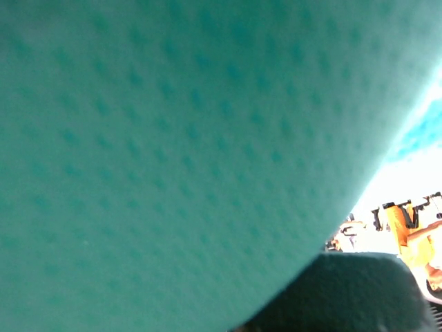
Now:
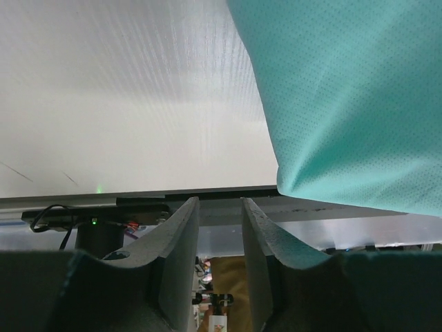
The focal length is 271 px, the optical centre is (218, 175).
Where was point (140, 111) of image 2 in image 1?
out of view
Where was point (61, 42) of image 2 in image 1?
out of view
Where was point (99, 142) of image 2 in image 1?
out of view
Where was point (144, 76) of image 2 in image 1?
out of view
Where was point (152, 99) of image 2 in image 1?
out of view
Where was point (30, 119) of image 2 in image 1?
out of view
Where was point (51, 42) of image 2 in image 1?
out of view
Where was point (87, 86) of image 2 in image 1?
out of view
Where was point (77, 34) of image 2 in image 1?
out of view
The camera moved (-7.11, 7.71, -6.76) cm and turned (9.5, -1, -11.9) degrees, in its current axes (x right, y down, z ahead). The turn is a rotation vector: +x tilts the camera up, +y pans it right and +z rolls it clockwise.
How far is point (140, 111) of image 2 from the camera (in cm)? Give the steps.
In image 1: out of view, so can't triangulate
Depth by eye ≈ 18.3 cm
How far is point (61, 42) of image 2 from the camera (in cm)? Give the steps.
In image 1: out of view, so can't triangulate
Depth by eye ≈ 12.9 cm
